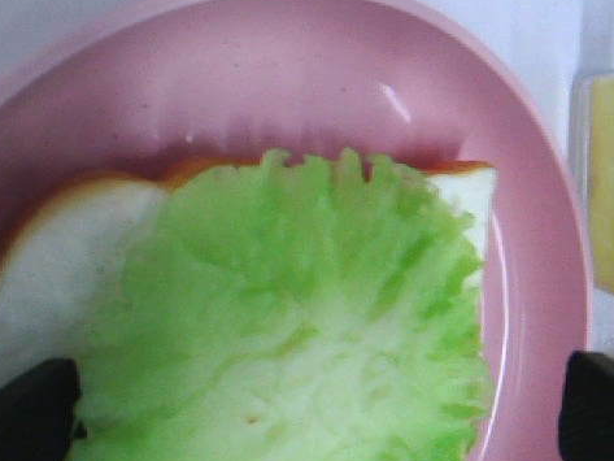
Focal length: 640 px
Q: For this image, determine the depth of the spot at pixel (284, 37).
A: about 0.146 m
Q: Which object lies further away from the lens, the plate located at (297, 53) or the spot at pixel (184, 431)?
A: the plate located at (297, 53)
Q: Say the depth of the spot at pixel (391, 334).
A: about 0.163 m
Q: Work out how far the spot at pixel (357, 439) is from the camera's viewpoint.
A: about 0.163 m
